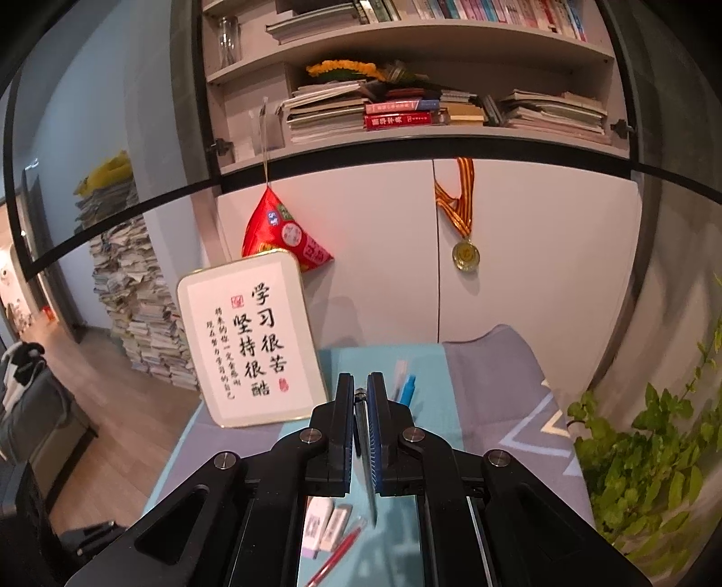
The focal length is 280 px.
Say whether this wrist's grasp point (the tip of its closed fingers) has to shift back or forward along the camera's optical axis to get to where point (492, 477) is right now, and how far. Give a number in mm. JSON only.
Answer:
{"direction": "back", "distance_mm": 70}

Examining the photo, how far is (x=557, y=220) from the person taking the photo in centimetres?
45.5

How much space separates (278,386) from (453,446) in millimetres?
253

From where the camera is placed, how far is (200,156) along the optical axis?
1.704ft

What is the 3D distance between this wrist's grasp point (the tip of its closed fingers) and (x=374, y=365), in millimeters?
345

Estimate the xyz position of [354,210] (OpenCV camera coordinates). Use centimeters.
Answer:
(-0.9, -20.2, 55.0)

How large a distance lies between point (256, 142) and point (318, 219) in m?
0.252

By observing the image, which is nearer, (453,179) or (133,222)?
(453,179)

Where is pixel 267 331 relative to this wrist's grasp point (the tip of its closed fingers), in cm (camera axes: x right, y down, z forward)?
(-12.7, -0.5, 23.7)

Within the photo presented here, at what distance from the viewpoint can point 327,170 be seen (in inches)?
20.50

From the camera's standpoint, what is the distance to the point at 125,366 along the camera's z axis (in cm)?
136.5

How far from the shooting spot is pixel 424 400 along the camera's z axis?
1.265 ft

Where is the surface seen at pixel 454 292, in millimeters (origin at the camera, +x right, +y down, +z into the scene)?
(217, -35, 604)

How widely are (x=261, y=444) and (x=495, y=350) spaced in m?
0.414

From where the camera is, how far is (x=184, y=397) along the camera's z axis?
3.722 ft

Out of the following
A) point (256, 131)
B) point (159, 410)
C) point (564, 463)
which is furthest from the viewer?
point (159, 410)

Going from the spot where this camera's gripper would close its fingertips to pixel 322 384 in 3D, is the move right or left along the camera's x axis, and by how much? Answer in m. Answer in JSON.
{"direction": "left", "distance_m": 0.053}

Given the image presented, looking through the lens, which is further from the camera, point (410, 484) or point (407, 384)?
point (407, 384)

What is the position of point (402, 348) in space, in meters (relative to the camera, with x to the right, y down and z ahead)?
(0.079, 0.072, 0.493)

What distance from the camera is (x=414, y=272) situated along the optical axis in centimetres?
60.1

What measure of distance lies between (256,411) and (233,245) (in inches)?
17.84

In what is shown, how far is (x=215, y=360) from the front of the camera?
36.2 centimetres

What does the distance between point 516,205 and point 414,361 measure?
1.219 feet

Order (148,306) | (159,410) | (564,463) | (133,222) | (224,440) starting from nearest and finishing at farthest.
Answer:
(564,463) < (224,440) < (133,222) < (148,306) < (159,410)

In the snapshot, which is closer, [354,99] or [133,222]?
[354,99]

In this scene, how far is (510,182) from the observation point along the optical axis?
1.466ft

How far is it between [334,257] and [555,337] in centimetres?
60.6
